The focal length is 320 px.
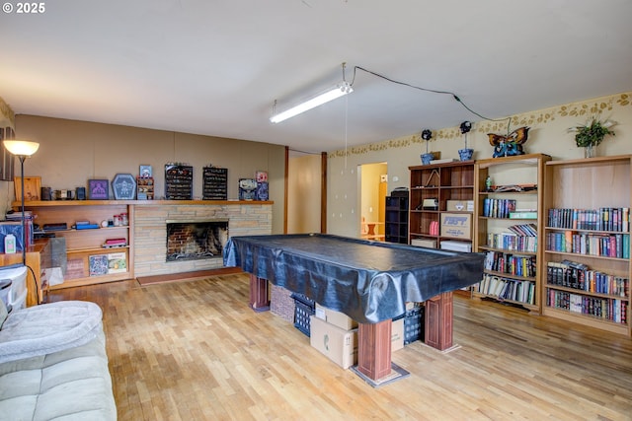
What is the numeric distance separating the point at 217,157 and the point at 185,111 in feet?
6.07

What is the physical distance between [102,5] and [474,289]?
16.6 feet

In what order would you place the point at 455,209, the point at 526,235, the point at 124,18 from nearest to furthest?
1. the point at 124,18
2. the point at 526,235
3. the point at 455,209

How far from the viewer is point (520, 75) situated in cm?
310

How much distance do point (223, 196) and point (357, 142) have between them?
117 inches

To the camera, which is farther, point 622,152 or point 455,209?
point 455,209

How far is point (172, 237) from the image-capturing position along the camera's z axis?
5.83m

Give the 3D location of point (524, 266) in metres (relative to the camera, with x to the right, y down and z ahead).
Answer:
(2.70, 0.73, 4.17)

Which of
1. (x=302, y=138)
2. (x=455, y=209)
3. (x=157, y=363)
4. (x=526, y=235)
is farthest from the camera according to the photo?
(x=302, y=138)

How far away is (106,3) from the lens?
2.03 m

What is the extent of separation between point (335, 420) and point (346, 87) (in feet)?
8.39

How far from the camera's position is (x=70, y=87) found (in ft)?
11.7

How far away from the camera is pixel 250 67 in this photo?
2.99 meters

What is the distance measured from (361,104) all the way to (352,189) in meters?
3.35

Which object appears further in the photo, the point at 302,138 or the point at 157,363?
the point at 302,138

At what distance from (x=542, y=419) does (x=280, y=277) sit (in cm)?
214

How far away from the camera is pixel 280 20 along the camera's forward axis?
87.0 inches

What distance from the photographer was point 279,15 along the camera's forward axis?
215 centimetres

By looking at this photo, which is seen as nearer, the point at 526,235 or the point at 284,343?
the point at 284,343

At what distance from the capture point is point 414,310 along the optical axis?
315 centimetres

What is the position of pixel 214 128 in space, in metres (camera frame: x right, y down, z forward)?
(-1.75, -1.42, 5.59)

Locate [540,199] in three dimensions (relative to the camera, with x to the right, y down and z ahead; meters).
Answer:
(2.76, -0.13, 3.96)

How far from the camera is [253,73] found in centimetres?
313
